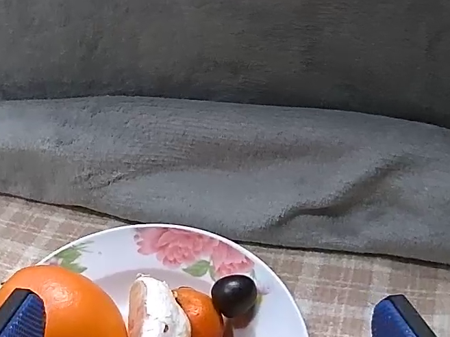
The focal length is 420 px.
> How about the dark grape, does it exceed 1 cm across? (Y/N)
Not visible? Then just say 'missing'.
Y
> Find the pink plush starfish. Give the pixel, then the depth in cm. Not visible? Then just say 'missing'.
missing
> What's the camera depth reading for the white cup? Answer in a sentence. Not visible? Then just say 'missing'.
missing
